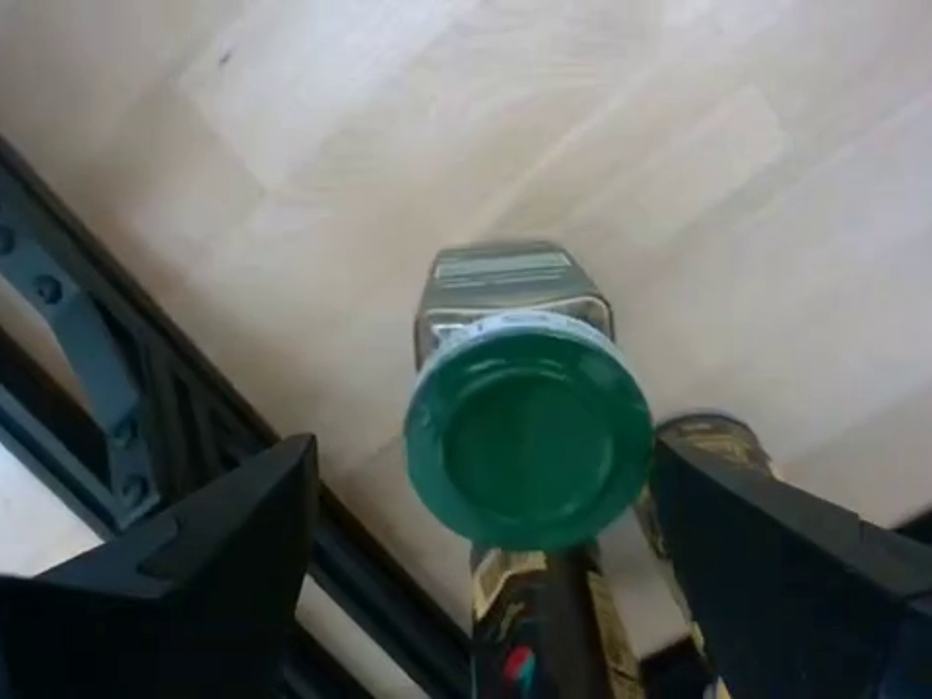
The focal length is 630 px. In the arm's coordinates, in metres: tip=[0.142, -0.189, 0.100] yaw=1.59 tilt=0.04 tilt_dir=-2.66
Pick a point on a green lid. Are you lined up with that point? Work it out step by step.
Green lid: pixel (527, 426)
Going straight down, the gripper lands at: (470, 458)
Gap right in the picture ≈ 0.009 m
Gap up in the picture ≈ 0.007 m
Picture right, in the arm's axes = (cos(yaw), sin(yaw)) = (cos(1.59), sin(1.59)) = (-0.019, 1.000)
Picture up, in the arm's axes = (-sin(yaw), cos(yaw)) = (-1.000, -0.019)
Move = gap right × picture right + gap up × picture up = 0.009 × (-0.019, 1.000) + 0.007 × (-1.000, -0.019) = (-0.007, 0.009) m
New position = tip + move = (0.142, -0.189) + (-0.007, 0.009) = (0.135, -0.180) m
Length of the move = √((-0.007)² + 0.009²) = 0.011 m
Lined up (within 0.02 m)? 0.011 < 0.02, so yes
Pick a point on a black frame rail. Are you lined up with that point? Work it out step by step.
Black frame rail: pixel (125, 455)
Going straight down, the gripper lands at: (470, 458)
Gap right in the picture ≈ -0.098 m
Gap up in the picture ≈ -0.032 m
Picture right, in the arm's axes = (cos(yaw), sin(yaw)) = (cos(1.59), sin(1.59)) = (-0.019, 1.000)
Picture up, in the arm's axes = (-sin(yaw), cos(yaw)) = (-1.000, -0.019)
Move = gap right × picture right + gap up × picture up = -0.098 × (-0.019, 1.000) + (-0.032) × (-1.000, -0.019) = (0.034, -0.097) m
New position = tip + move = (0.142, -0.189) + (0.034, -0.097) = (0.176, -0.286) m
Length of the move = √(0.034² + (-0.097)²) = 0.103 m
Lined up (within 0.02 m)? 0.103 ≥ 0.02, so no
